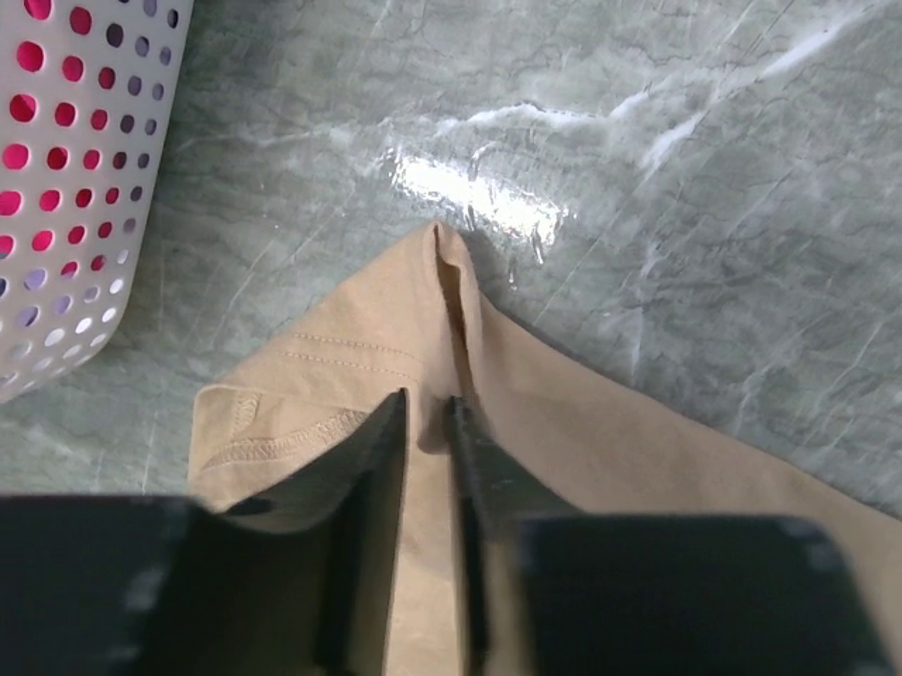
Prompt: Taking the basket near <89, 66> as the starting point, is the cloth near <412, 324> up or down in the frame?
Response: down

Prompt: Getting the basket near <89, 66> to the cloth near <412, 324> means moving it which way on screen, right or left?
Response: right

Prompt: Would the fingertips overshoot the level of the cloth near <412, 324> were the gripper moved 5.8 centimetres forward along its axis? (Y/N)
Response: Y

